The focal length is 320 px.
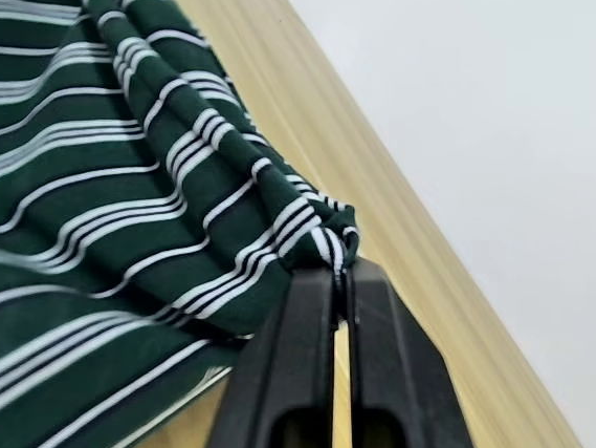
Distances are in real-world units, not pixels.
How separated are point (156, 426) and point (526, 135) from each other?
0.62 m

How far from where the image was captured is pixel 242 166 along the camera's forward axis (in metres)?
0.12

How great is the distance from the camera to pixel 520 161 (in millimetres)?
514

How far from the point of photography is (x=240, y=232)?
120 mm

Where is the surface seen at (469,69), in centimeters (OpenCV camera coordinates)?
(29.8, -26.7, 55.5)

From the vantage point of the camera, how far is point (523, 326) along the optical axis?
0.51 metres

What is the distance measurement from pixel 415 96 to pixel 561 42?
22.6 cm

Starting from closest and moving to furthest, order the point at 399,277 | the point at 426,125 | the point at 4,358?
the point at 4,358 → the point at 399,277 → the point at 426,125

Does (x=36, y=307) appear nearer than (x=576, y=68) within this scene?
Yes

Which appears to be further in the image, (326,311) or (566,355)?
(566,355)

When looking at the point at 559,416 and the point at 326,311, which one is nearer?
the point at 326,311

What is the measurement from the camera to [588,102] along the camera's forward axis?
467 mm

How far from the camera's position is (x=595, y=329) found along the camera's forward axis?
1.501ft

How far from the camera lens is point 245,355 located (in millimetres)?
60

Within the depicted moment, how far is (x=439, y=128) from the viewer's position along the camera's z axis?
1.906 ft

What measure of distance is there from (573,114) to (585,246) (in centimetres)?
20.2

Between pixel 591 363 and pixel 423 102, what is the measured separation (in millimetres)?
513

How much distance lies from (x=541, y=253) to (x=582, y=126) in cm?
20.2

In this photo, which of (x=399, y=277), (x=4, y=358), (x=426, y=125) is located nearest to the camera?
(x=4, y=358)

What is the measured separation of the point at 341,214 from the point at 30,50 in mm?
204

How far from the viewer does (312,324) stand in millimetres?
63

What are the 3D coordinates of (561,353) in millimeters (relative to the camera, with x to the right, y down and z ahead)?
(422, 206, 480)

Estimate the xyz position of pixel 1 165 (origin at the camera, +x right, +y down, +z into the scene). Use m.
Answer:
(-0.134, -0.026, 0.150)
